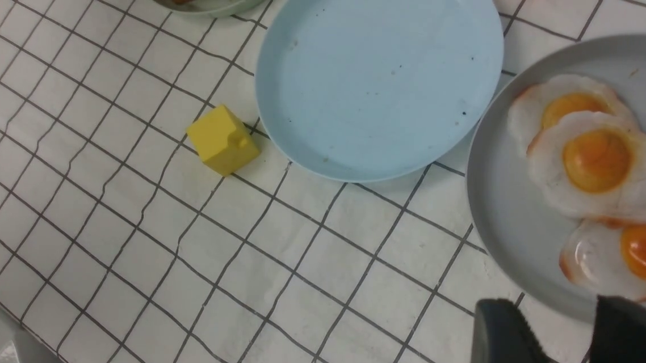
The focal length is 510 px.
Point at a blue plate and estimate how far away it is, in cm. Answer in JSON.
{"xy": [378, 68], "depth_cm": 39.6}
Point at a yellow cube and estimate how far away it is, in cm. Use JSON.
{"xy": [226, 149], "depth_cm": 38.4}
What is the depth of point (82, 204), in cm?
45.0
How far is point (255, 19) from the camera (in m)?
0.44
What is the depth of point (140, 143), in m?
0.45
